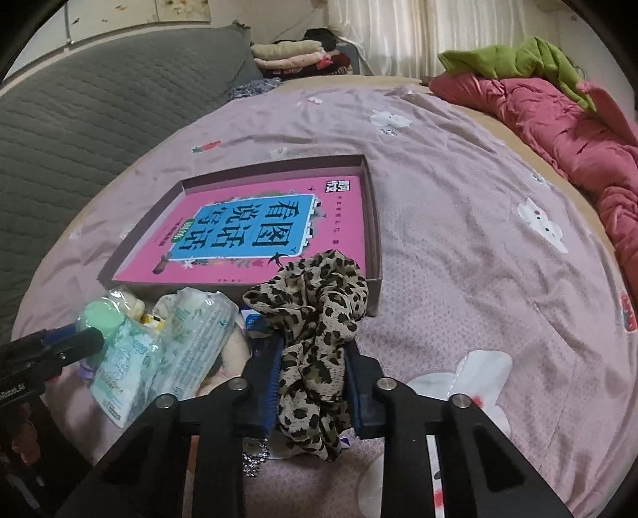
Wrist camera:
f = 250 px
<question>Is pixel x=201, y=413 or pixel x=312, y=140 the nearer one?
[A] pixel x=312, y=140
[B] pixel x=201, y=413</question>
<answer>B</answer>
<question>distance pixel x=312, y=140 and pixel x=145, y=358
[A] 419 mm
[B] 765 mm
[C] 229 mm
[D] 1398 mm</question>
<answer>A</answer>
<question>So how far away from us is pixel x=327, y=473 in this picture?
[A] 331 mm
[B] 193 mm
[C] 112 mm
[D] 569 mm</question>
<answer>C</answer>
